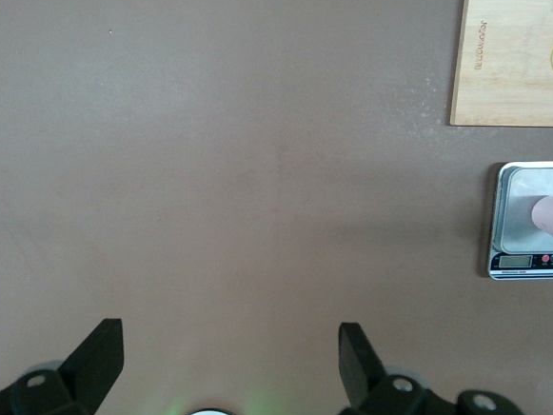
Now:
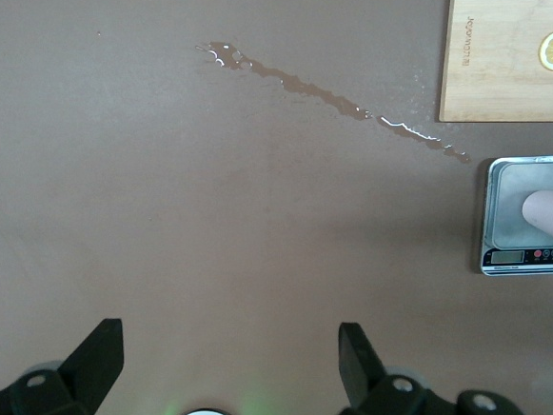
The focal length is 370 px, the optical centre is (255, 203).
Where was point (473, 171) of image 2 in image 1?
[482, 175]
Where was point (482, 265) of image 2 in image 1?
[489, 269]
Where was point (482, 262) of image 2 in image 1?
[489, 266]
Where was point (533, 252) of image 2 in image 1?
[541, 257]
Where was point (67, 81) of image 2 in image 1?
[77, 78]
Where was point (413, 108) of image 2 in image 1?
[424, 112]
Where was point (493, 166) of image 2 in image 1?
[503, 170]
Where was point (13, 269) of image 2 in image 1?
[20, 267]
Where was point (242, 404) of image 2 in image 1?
[246, 404]
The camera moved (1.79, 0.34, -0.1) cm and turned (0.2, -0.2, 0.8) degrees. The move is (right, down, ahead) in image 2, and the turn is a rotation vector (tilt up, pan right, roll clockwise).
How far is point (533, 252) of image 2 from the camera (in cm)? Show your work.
In image 1: (541, 257)
Lens distortion: small
Without the rotation = (541, 257) rotated by (-0.2, 0.2, -0.8) degrees = (544, 254)
Parallax in x = 544 − 533 = 11 px
Pixels from centre = 544 − 255 = 289 px
Depth = (focal length × move right − pixels from centre × move ahead) ÷ parallax = (370 × 1.79 − 289 × (-0.1)) ÷ 11 = (662.3 − (-28.9)) ÷ 11 = 691.2 ÷ 11 = 62.8 cm
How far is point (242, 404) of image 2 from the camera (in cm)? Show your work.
In image 1: (246, 404)
Lens distortion: small
Without the rotation = (246, 404) rotated by (-0.2, 0.2, -0.8) degrees = (250, 406)
Parallax in x = 250 − 242 = 8 px, too small to triangulate
Estimated depth ≈ 71.9 cm
